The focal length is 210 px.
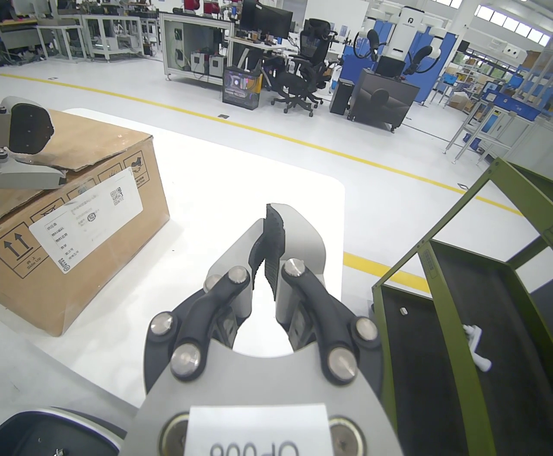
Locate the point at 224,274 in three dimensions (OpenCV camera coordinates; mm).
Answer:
(-19, 23, 91)

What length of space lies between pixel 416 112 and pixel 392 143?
2585mm

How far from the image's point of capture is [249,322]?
0.296 meters

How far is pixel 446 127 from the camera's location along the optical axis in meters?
4.123

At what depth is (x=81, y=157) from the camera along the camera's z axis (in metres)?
0.225

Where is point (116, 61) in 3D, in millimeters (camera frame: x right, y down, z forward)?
(-2858, -3050, 3666)

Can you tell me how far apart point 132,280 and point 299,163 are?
1922mm

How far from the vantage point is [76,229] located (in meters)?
0.226

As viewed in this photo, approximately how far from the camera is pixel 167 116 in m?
2.244

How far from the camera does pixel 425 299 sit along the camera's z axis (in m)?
1.010

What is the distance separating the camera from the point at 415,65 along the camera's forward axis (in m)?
2.795

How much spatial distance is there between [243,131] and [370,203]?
5.010 ft

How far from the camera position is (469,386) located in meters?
0.422

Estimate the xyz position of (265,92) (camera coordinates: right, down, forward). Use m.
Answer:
(-0.053, -2.238, 3.509)

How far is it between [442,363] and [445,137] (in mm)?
4396

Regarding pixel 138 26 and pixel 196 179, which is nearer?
pixel 196 179

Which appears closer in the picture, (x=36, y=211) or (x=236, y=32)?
(x=36, y=211)

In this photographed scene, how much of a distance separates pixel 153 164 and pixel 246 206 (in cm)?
20.4

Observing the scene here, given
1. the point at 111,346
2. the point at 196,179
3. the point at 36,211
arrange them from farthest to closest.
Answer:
the point at 196,179 > the point at 111,346 > the point at 36,211

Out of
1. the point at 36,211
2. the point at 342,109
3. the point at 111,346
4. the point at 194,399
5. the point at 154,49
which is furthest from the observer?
the point at 154,49

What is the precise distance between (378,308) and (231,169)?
0.941 metres

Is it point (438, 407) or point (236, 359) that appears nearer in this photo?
point (236, 359)

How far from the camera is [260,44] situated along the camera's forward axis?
270.1cm
